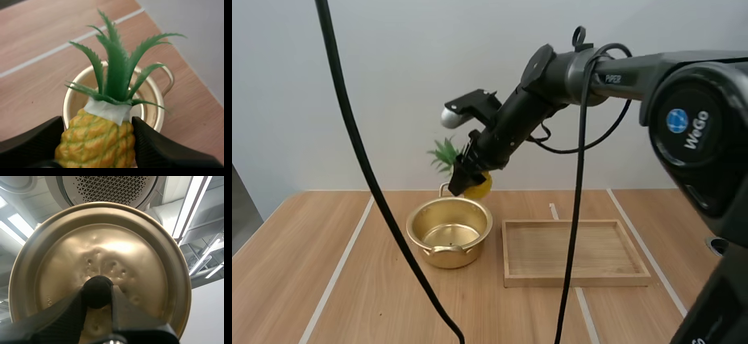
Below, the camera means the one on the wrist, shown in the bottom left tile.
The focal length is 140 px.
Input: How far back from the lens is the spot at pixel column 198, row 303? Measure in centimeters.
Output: 45.0 centimeters
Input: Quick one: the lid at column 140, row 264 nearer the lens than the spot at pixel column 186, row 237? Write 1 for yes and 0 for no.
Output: 1
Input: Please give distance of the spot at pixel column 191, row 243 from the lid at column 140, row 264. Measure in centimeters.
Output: 386.8 centimeters
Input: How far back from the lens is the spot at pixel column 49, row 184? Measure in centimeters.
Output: 103.7 centimeters
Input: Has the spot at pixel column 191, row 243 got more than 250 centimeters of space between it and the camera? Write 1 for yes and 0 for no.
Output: 1
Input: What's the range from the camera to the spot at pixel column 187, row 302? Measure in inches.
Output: 5.2 inches
